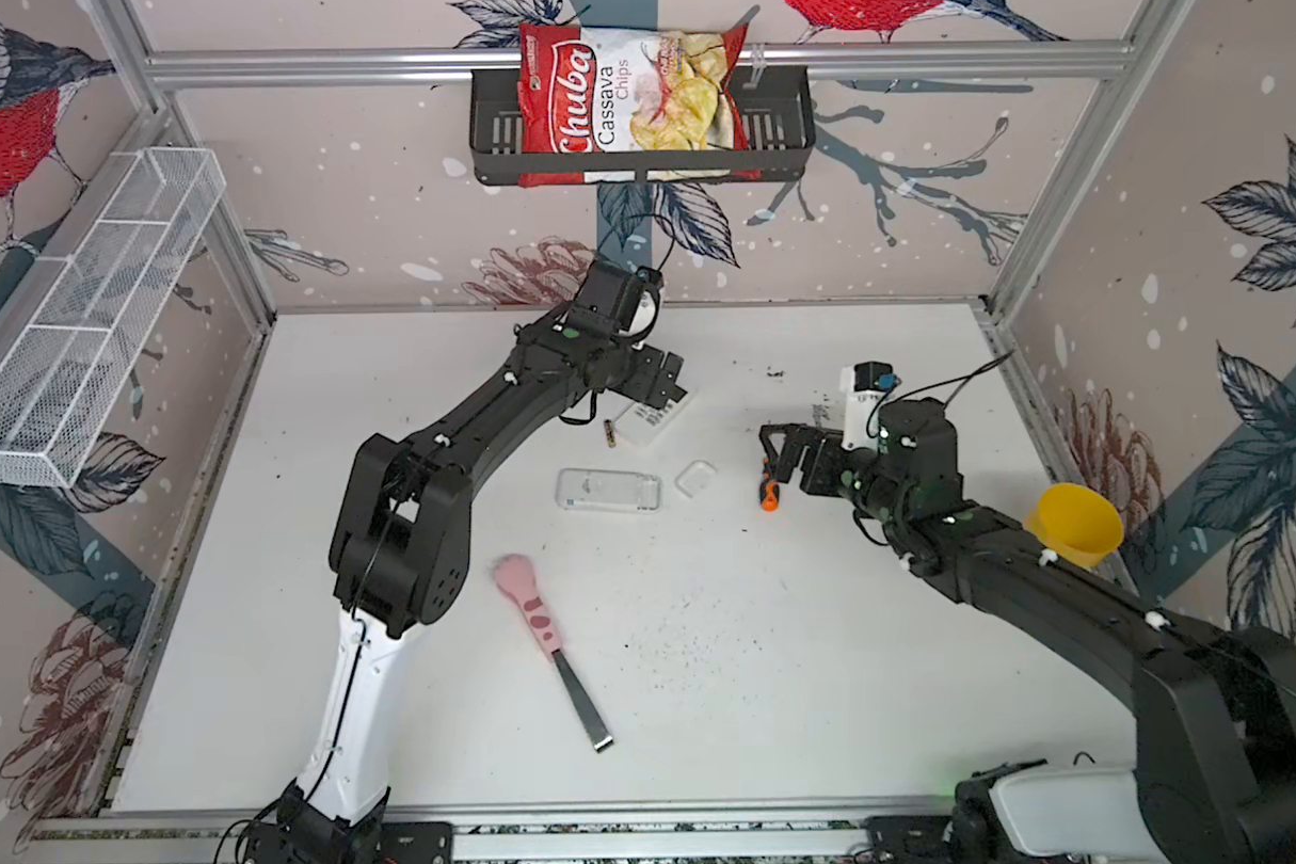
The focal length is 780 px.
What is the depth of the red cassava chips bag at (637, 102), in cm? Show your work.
True size ≈ 17.4 cm
Endpoints: (637, 22), (637, 181)
Size in the image = 181 − 22 = 159 px
Depth = focal length × true size ÷ size in the image = 780 × 17.4 ÷ 159 = 85.4 cm
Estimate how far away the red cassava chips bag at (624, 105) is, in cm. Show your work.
True size ≈ 25.0 cm
Endpoints: (515, 105), (733, 105)
Size in the image = 733 − 515 = 218 px
Depth = focal length × true size ÷ size in the image = 780 × 25.0 ÷ 218 = 89.4 cm
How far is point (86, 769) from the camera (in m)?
0.848
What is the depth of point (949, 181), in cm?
110.7
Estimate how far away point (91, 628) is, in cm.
86.9
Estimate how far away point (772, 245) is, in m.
1.205
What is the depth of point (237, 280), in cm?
120.1
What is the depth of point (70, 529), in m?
0.838
